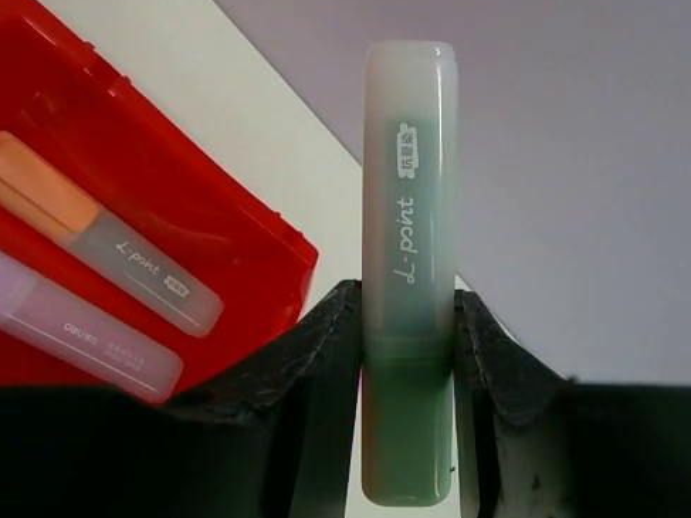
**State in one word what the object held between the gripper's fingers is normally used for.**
Highlighting

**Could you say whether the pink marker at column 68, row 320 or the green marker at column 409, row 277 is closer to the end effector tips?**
The green marker

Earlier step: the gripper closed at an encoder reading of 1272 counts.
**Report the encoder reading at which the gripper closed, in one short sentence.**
The gripper closed at an encoder reading of 1272 counts.

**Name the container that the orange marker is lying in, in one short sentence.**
The orange marker is lying in a red tray.

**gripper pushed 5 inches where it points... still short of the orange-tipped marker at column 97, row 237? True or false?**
False

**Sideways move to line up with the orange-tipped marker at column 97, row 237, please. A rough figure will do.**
5 inches left

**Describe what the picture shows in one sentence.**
A dark gripper holds a green marker upright, with a red tray containing two more markers on the left.

